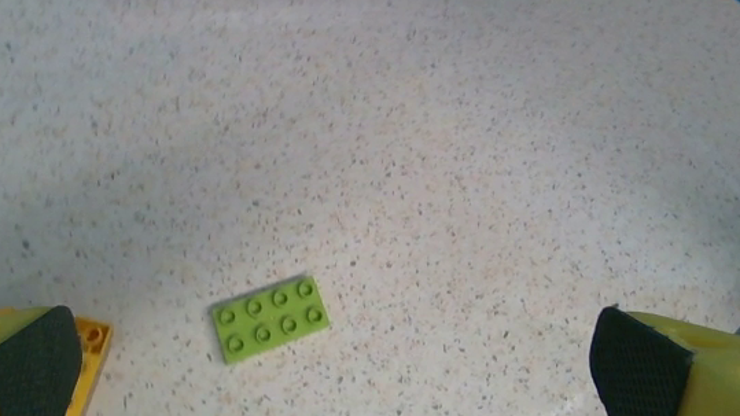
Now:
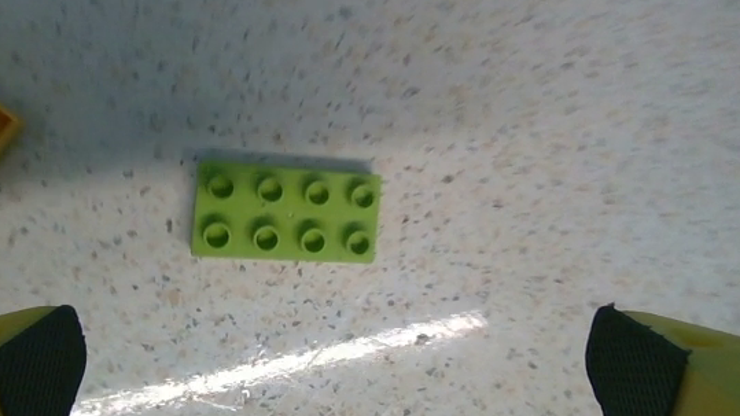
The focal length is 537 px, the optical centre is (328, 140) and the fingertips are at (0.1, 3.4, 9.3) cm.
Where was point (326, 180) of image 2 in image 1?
[282, 289]
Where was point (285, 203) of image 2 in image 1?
[265, 311]
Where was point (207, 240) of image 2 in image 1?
[233, 350]
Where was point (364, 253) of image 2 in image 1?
[321, 319]
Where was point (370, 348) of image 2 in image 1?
[356, 380]
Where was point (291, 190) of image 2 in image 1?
[266, 302]
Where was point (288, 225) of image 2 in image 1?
[273, 323]
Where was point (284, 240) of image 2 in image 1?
[274, 332]
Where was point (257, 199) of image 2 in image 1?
[250, 316]
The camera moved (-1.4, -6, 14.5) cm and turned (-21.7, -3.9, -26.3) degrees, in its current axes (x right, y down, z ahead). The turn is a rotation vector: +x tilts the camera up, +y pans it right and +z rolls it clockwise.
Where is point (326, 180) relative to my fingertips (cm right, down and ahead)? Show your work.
In image 1: (282, 289)
Lens distortion: small
With the camera's turn undone = (282, 289) rotated by (21.7, 3.9, 26.3) degrees = (305, 62)
Parallax in y = 62 − 180 = -118 px
Pixels from centre = 62 − 140 = -78 px
Depth = (focal length × move down − pixels from centre × move ahead) ÷ parallax = (537 × (-6) − (-78) × 14.5) ÷ (-118) = (-3222 − (-1131)) ÷ (-118) = -2091 ÷ (-118) = 17.7 cm
Right of the camera = (x − centre x) × depth ÷ focal length = (326 − 328) × 17.7 ÷ 537 = -0.1 cm
Down from the camera = (y − centre y) × depth ÷ focal length = (180 − 140) × 17.7 ÷ 537 = 1.3 cm
Offset = (right, down, depth) − fingertips = (-0.1, 1.3, 17.7) − (0.1, 3.4, 9.3) = (-0.2, -2.1, 8.4) cm
If I closed now, would that point be between the fingertips? no
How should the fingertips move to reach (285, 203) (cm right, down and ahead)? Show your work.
In image 1: (265, 311)
Lens distortion: small
With the camera's turn undone = (265, 311) rotated by (21.7, 3.9, 26.3) degrees = (282, 73)
Parallax in y = 73 − 203 = -130 px
Pixels from centre = 73 − 140 = -67 px
Depth = (focal length × move down − pixels from centre × move ahead) ÷ parallax = (537 × (-6) − (-67) × 14.5) ÷ (-130) = (-3222 − (-971.5)) ÷ (-130) = -2250.5 ÷ (-130) = 17.3 cm
Right of the camera = (x − centre x) × depth ÷ focal length = (285 − 328) × 17.3 ÷ 537 = -1.4 cm
Down from the camera = (y − centre y) × depth ÷ focal length = (203 − 140) × 17.3 ÷ 537 = 2.0 cm
Offset = (right, down, depth) − fingertips = (-1.4, 2.0, 17.3) − (0.1, 3.4, 9.3) = (-1.5, -1.4, 8.0) cm
If I closed now, would that point be between the fingertips? no
